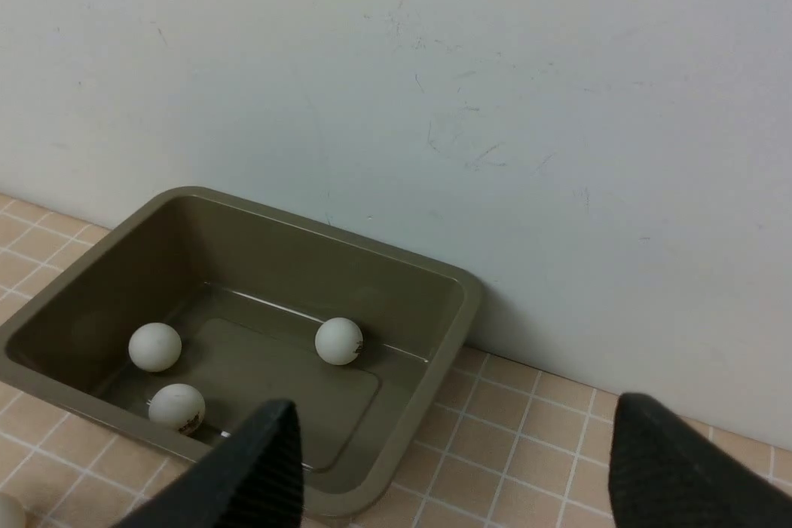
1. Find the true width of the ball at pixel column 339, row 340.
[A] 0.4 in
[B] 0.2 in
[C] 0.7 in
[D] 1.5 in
[D] 1.5 in
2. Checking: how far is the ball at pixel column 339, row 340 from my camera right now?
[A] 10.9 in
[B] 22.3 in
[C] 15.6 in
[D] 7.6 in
[B] 22.3 in
